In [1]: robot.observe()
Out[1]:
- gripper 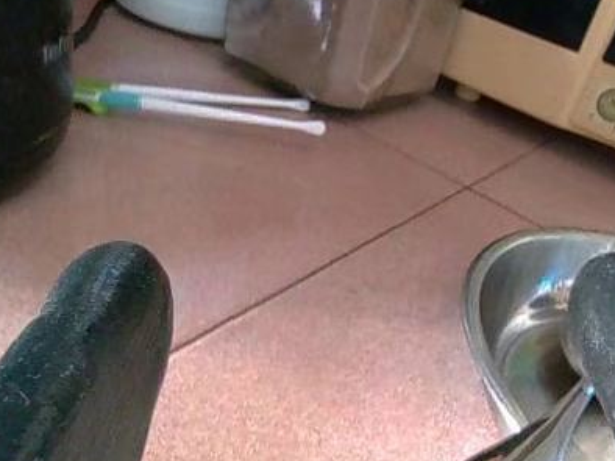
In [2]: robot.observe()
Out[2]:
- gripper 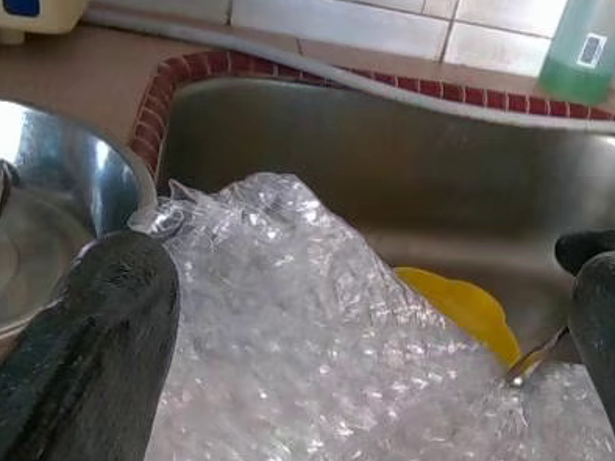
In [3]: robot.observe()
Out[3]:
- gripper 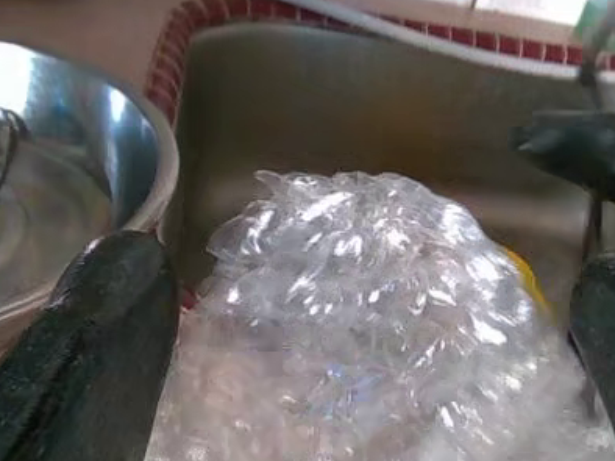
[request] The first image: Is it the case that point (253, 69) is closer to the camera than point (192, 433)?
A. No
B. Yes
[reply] A
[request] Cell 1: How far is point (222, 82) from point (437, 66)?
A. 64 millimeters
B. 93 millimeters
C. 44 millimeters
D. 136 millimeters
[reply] D
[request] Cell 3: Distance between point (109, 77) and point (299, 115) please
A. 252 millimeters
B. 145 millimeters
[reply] A
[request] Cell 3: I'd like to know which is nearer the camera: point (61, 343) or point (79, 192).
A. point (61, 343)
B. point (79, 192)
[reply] A
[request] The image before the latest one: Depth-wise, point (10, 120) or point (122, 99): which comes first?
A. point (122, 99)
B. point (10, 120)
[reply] B
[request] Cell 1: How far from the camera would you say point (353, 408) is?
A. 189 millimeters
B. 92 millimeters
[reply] A
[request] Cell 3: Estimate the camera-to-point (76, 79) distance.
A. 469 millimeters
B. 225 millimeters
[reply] B
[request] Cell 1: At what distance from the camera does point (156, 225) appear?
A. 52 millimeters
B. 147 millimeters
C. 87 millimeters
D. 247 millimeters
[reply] D
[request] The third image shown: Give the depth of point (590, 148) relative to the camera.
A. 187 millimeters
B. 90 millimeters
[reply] A
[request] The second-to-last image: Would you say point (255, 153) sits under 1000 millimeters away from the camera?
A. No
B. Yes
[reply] B
